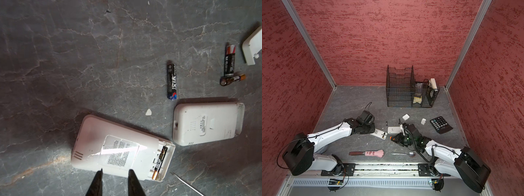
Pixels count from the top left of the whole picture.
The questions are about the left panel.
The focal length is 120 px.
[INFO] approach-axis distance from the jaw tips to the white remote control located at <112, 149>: 4 cm
